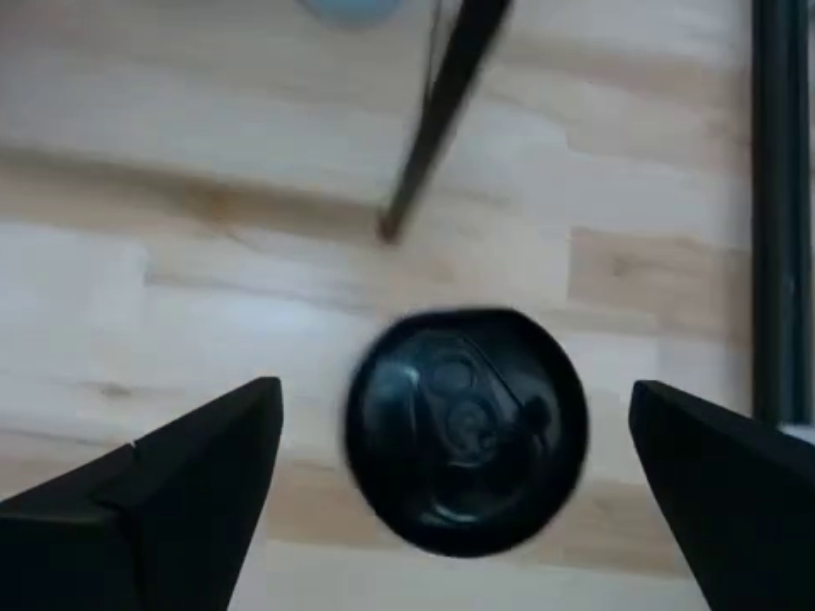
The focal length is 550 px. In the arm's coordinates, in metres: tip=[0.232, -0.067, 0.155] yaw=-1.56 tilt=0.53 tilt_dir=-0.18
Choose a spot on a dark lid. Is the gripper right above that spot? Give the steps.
Dark lid: at (467, 406)
Where the gripper would land: (454, 402)
Gap right in the image ≈ 0.002 m
Gap up in the image ≈ -0.001 m
Image right, in the arm's axes = (cos(yaw), sin(yaw)) = (cos(-1.56), sin(-1.56)) = (0.011, -1.000)
Image up, in the arm's axes = (-sin(yaw), cos(yaw)) = (1.000, 0.011)
Move = gap right × image right + gap up × image up = 0.002 × (0.011, -1.000) + (-0.001) × (1.000, 0.011) = (-0.001, -0.002) m
Target = tip + move = (0.232, -0.067) + (-0.001, -0.002) = (0.231, -0.069) m
Distance to move = √((-0.001)² + (-0.002)²) = 0.002 m
Lined up (within 0.02 m)? 0.002 < 0.02, so yes
